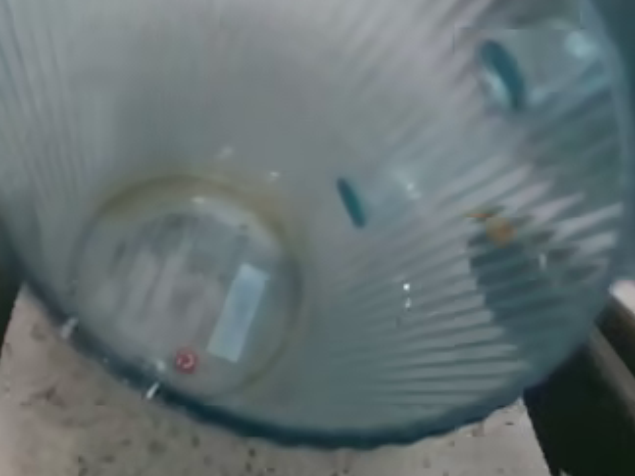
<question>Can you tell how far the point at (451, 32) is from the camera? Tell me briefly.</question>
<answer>Estimated at 4.3 inches.</answer>
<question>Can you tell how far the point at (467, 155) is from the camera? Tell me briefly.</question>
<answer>Estimated at 4.6 inches.</answer>
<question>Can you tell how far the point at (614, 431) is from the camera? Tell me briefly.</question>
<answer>Estimated at 3.6 inches.</answer>
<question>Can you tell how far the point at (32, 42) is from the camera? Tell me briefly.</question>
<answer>Estimated at 3.4 inches.</answer>
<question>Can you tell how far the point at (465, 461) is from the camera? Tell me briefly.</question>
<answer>Estimated at 7.3 inches.</answer>
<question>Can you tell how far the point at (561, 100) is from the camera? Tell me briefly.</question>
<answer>Estimated at 4.0 inches.</answer>
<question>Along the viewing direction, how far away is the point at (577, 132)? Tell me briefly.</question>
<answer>Somewhere near 3.9 inches.</answer>
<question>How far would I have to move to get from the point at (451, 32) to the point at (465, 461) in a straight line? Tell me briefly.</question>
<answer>Close to 4.8 inches.</answer>
